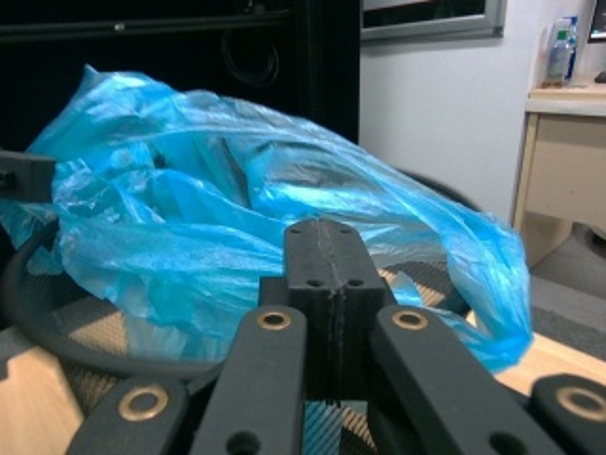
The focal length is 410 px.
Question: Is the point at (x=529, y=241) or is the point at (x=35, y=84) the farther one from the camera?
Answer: The point at (x=529, y=241).

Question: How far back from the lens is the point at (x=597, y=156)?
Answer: 1.29 m.

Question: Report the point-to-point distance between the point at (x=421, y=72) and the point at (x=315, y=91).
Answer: 0.41 m.

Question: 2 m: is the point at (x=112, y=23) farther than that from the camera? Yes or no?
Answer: No.

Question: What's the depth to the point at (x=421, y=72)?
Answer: 1.60 m.

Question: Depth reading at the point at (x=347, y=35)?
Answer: 1.52 m.

